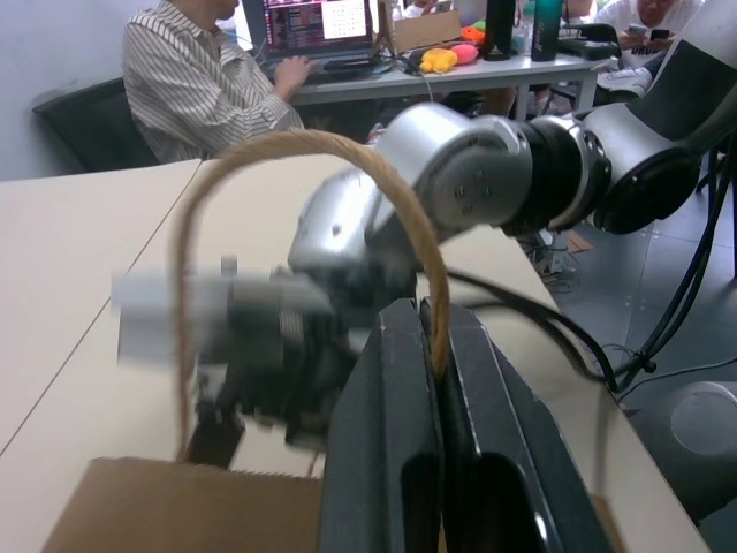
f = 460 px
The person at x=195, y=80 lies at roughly 38.0 in from the camera.
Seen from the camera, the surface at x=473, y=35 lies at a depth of 47.5 in.
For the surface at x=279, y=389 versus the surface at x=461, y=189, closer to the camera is the surface at x=279, y=389.
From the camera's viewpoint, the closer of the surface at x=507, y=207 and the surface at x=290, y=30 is the surface at x=507, y=207.
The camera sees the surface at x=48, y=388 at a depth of 13.8 in.
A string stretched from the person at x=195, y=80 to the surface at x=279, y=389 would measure 38.4 in.
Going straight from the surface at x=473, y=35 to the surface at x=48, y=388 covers 49.2 in.
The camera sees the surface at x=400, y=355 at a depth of 2.7 in.
